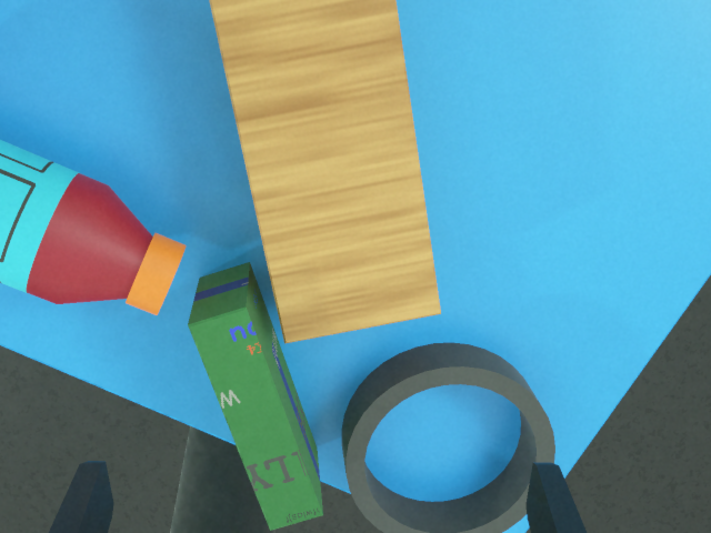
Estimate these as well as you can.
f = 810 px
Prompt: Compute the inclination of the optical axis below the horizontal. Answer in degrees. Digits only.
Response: 70

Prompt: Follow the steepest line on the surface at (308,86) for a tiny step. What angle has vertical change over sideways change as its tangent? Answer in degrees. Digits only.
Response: 0

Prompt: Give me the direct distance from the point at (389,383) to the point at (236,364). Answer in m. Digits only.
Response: 0.075

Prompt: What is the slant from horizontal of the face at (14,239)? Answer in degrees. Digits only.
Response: 4

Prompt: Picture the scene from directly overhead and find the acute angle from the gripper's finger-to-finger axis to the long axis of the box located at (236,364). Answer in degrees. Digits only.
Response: 73

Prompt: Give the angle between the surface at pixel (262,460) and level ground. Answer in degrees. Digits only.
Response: 0

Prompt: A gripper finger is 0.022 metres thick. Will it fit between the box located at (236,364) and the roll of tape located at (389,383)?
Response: no

